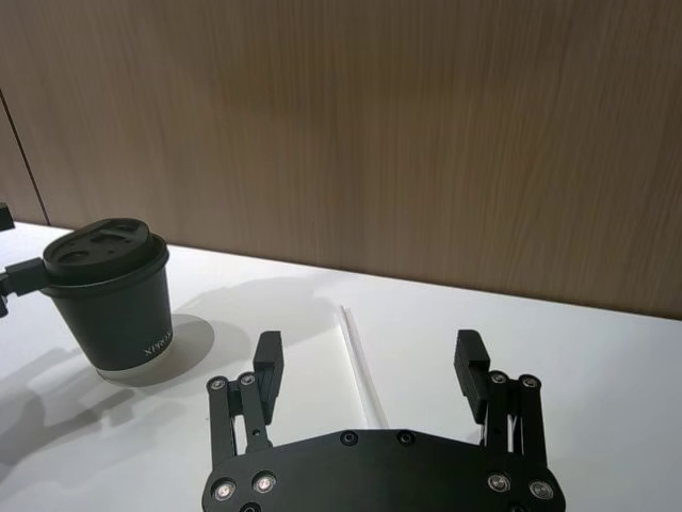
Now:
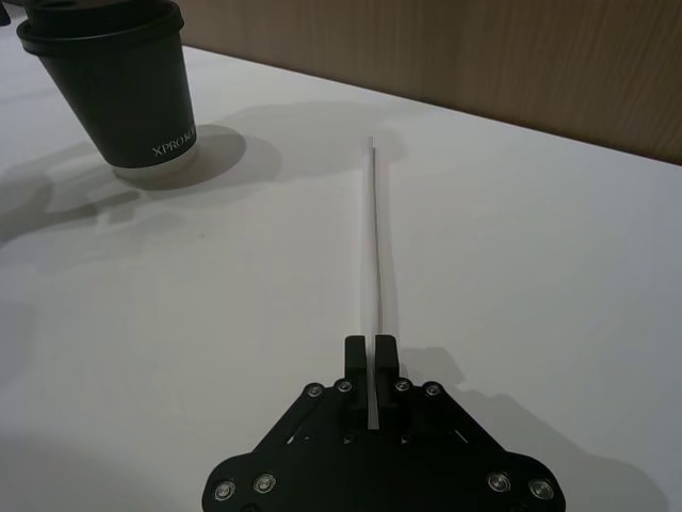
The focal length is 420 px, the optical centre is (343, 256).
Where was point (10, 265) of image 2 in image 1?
[25, 489]
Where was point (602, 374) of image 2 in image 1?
hidden
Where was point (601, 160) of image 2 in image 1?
[476, 300]
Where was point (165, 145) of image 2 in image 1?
[154, 345]
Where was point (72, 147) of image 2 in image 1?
[45, 355]
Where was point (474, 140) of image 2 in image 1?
[389, 297]
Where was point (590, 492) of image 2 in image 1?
out of view
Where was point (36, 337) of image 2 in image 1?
out of view
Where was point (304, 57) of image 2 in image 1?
[237, 242]
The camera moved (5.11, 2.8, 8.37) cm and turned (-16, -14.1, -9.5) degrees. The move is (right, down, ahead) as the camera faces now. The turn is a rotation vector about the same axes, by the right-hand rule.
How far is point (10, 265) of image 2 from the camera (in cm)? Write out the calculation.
Match in image 1: (25, 489)
Lens distortion: small
Corrected for the turn = (25, 489) rotated by (16, 14.1, 9.5) degrees = (165, 298)
Shift in x = 165 - 10 = 155 px
Pixels from centre = 165 - 343 = -178 px
Depth = (focal length * move right - pixels from centre * move ahead) / shift = (420 * 5.11 - (-178) * 8.37) / 155 = (2146.2 - (-1489.86)) / 155 = 3636.06 / 155 = 23.5 cm
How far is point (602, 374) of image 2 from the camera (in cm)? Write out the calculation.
Match in image 1: hidden, so can't triangulate
Estimated depth: about 17.0 cm
